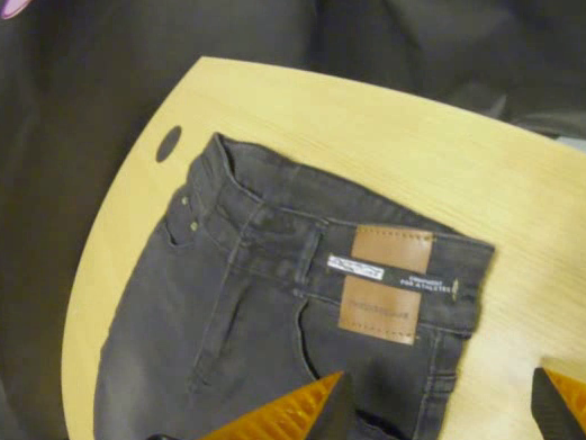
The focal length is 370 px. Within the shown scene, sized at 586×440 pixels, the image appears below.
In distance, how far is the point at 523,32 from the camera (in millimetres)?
542

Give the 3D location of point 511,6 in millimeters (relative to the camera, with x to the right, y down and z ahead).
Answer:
(367, -493, 505)

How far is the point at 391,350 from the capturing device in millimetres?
168

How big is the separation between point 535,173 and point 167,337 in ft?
0.949

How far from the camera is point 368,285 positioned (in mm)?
183

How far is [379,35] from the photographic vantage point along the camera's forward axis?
2.262ft

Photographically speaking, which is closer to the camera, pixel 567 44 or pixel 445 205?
pixel 445 205

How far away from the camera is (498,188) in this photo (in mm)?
159

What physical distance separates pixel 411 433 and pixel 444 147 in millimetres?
177

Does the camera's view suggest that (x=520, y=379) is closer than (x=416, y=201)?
Yes

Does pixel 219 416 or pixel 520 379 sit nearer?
pixel 520 379

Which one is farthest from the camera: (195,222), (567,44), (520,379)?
(567,44)

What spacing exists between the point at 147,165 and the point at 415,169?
38.1 cm

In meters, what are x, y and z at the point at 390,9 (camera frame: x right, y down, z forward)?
(0.156, -0.506, 0.637)

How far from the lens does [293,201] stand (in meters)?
0.237

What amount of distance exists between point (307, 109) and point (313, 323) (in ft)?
0.586

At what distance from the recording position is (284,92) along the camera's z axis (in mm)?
310

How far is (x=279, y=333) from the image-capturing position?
0.211 m

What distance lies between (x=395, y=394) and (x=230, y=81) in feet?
1.275

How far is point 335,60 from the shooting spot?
2.187 feet

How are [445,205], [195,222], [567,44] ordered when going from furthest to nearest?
[567,44]
[195,222]
[445,205]

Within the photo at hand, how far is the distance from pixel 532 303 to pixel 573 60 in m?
0.739

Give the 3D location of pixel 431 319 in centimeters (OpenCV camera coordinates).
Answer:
(6.4, 5.4, 15.9)
